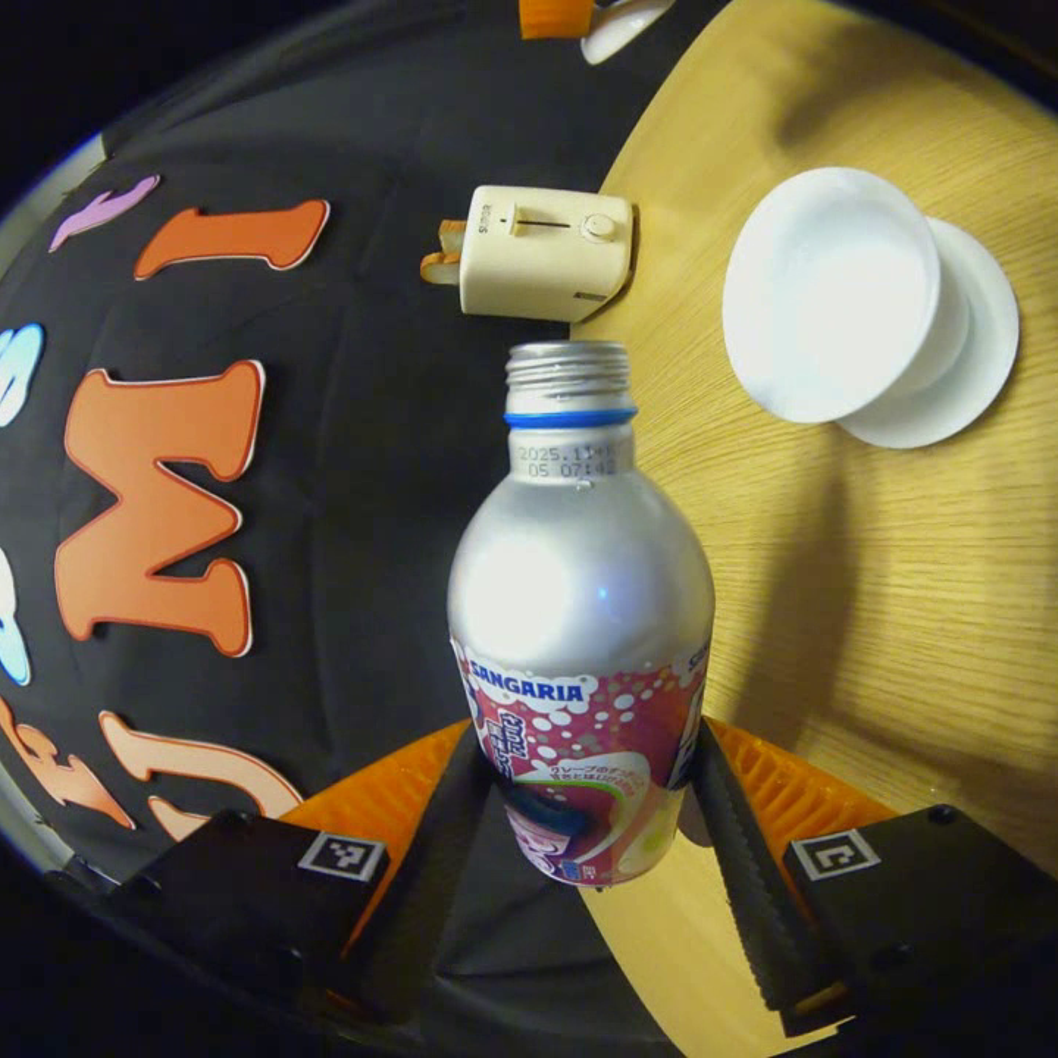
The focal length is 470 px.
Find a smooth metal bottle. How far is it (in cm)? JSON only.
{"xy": [581, 585], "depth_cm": 8.6}
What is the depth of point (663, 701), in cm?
9.6
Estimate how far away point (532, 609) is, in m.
0.087
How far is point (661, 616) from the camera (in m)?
0.089
